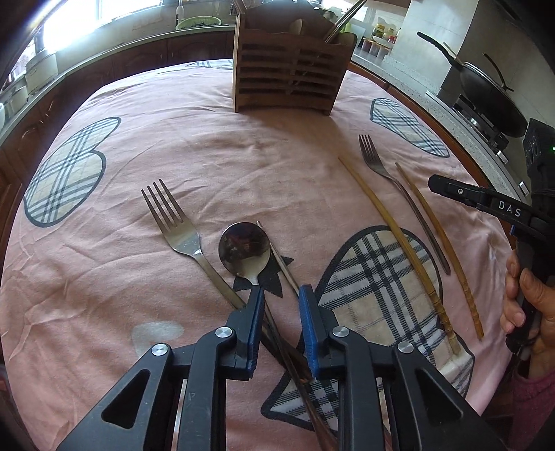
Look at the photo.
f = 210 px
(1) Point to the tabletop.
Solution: (104, 312)
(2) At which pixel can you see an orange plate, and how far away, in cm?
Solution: I don't see the orange plate anywhere in the frame.
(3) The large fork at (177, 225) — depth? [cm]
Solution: 15.8 cm
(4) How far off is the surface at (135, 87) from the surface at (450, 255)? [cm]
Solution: 56.7 cm
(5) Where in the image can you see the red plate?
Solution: I don't see a red plate.
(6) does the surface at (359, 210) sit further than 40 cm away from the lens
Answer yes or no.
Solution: No
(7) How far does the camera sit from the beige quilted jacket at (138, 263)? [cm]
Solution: I can't answer that: there isn't a beige quilted jacket in the photo.
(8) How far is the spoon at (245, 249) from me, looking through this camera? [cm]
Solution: 15.4 cm
